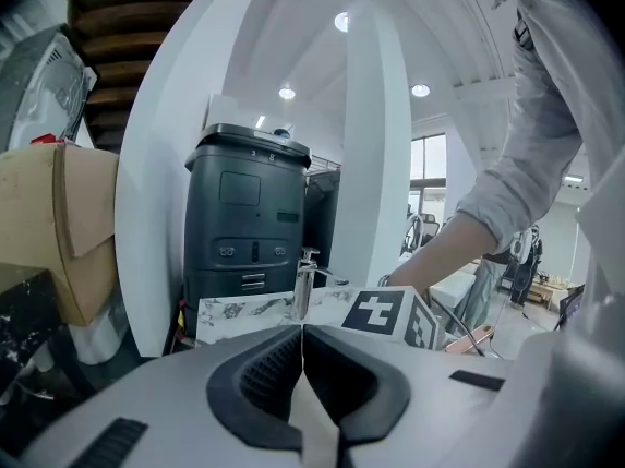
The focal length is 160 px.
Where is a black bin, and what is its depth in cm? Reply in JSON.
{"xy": [245, 210], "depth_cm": 64.1}
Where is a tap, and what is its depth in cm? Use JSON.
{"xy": [304, 286], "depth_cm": 36.2}
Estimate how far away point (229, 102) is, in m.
1.369
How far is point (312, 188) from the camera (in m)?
1.107
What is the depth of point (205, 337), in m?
0.221
